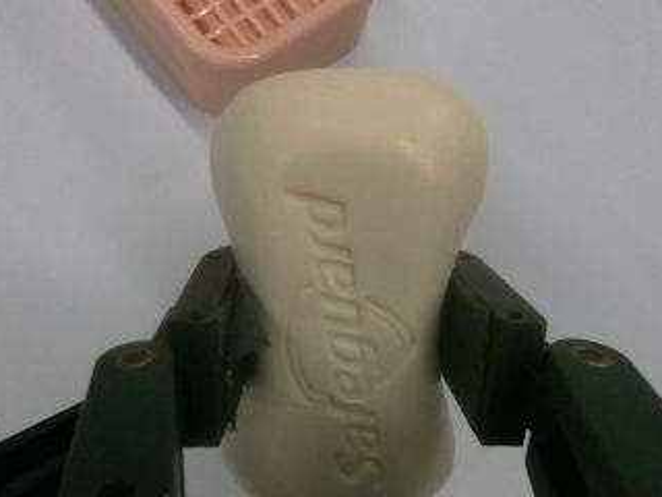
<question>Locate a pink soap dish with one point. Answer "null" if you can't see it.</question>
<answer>(272, 36)</answer>
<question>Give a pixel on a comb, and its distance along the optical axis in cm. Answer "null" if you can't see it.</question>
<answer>null</answer>
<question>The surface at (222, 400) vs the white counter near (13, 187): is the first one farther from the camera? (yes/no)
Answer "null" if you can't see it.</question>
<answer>no</answer>
